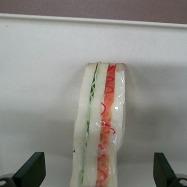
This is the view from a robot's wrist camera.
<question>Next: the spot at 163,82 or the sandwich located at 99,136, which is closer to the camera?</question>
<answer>That would be the sandwich located at 99,136.</answer>
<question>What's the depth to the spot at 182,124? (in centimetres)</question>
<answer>It's roughly 24.6 centimetres from the lens.</answer>
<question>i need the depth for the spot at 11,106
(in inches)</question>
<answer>The depth is 10.4 inches.</answer>
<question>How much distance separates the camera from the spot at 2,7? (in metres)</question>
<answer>Its depth is about 0.226 metres.</answer>
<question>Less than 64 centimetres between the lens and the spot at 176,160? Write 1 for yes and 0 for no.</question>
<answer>1</answer>
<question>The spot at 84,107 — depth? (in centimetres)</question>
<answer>18.5 centimetres or so.</answer>
